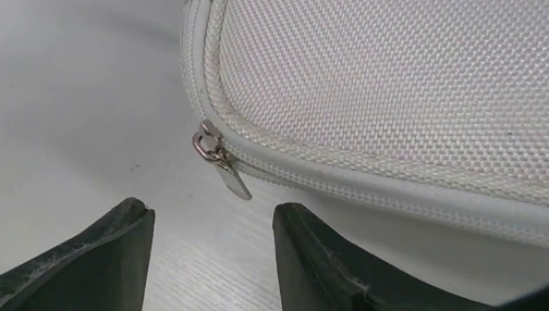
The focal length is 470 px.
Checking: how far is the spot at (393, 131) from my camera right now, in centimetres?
12.2 cm
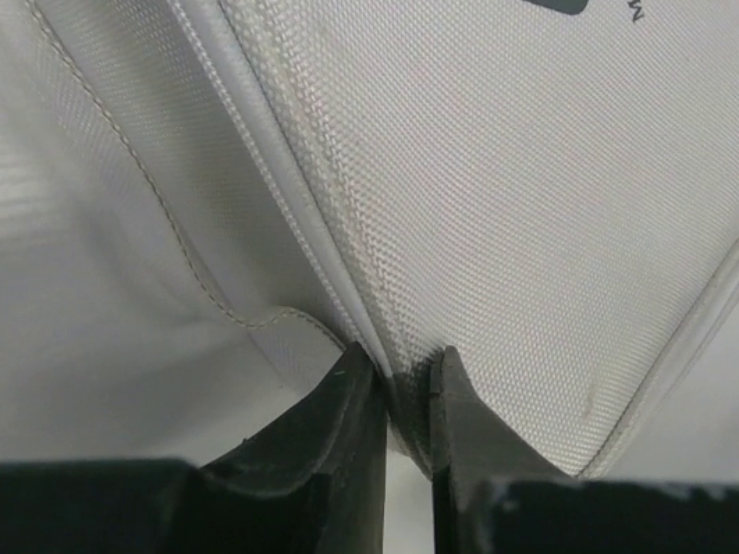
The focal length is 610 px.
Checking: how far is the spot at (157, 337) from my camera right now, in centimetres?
18.7 cm
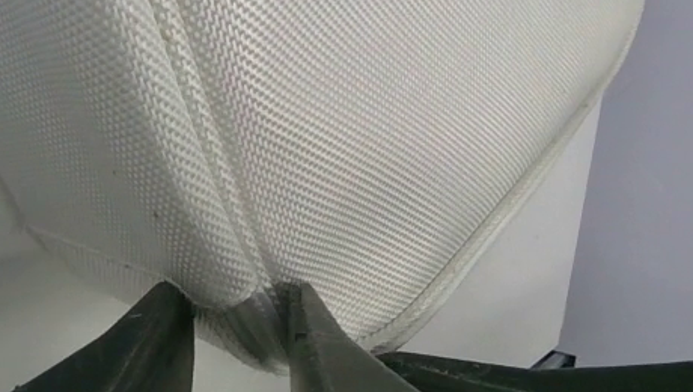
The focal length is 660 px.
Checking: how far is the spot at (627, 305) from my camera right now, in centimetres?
68.4 cm
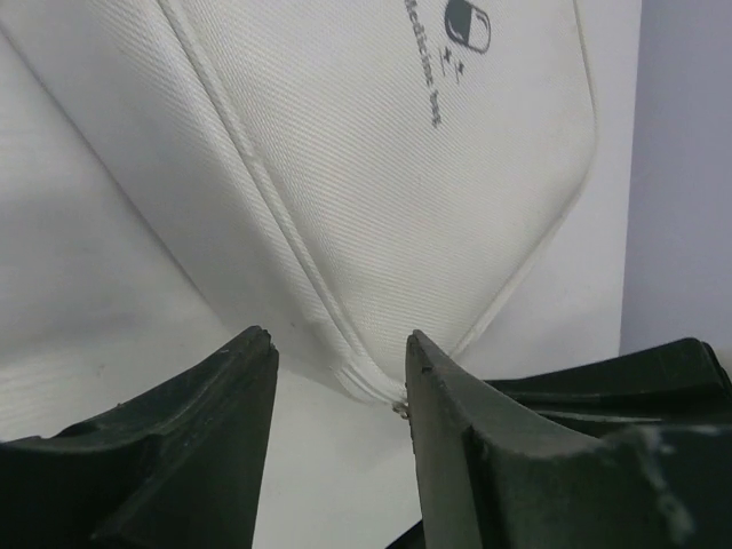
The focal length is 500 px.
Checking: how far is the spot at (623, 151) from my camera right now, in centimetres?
62.3 cm
